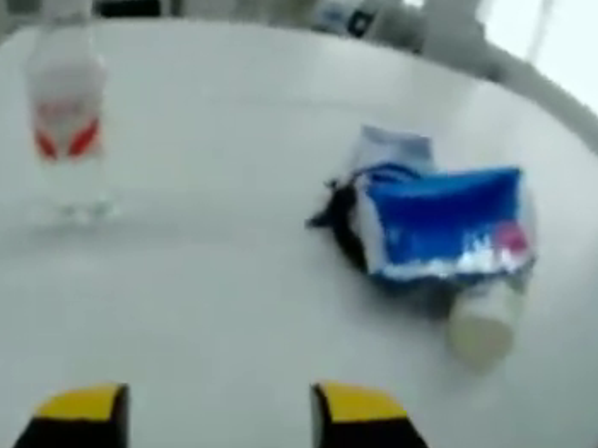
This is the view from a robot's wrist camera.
depth check: pixel <482, 378> vs pixel <284, 33>, which is farther
Answer in JSON.
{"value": "pixel <284, 33>"}
is pixel <151, 224> more distant from the lens than pixel <422, 445>
Answer in JSON.
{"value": true}
How much distance separates the camera from pixel <503, 282> (meters)? Answer in JSON.
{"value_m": 0.229}
